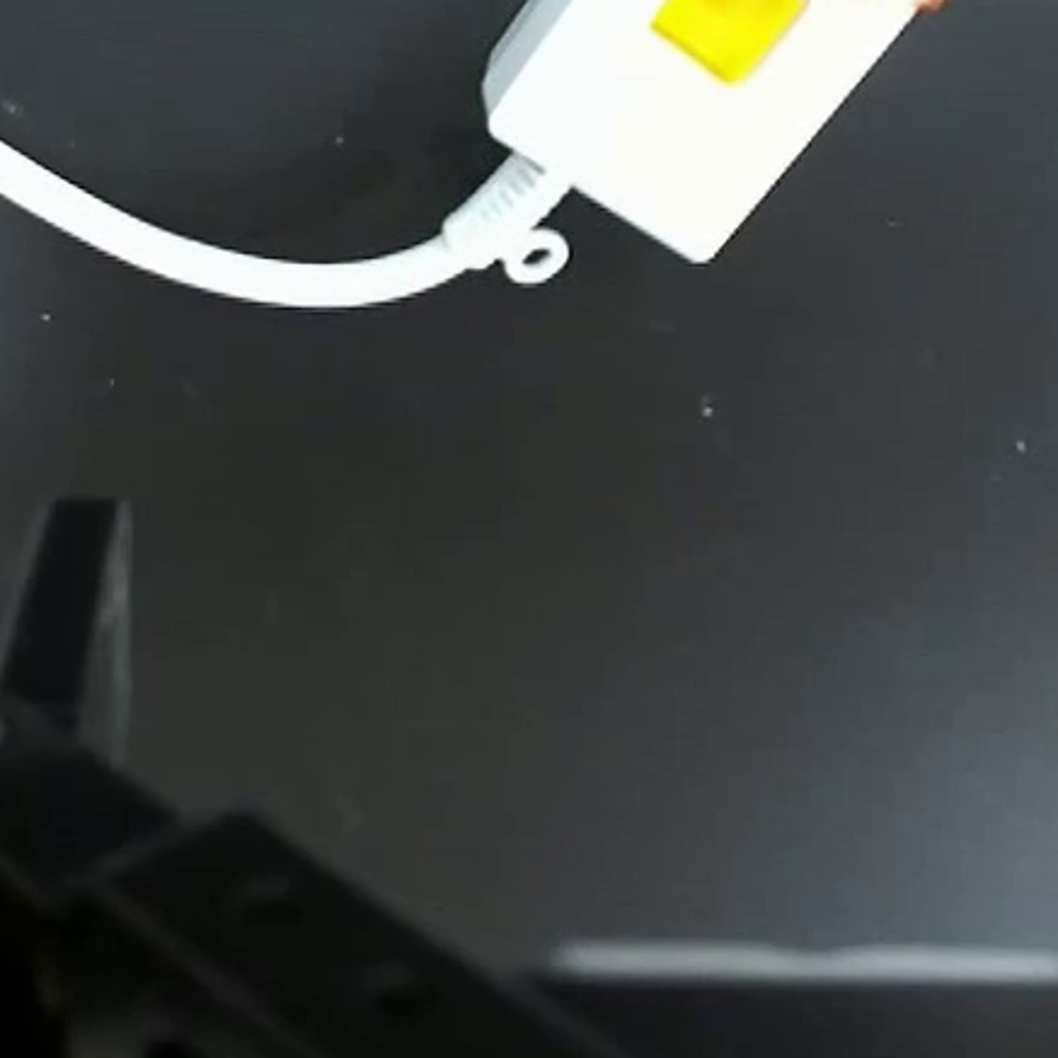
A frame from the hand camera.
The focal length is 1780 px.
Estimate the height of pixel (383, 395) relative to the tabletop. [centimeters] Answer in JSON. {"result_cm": 0.0}
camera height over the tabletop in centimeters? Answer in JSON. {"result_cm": 33.9}
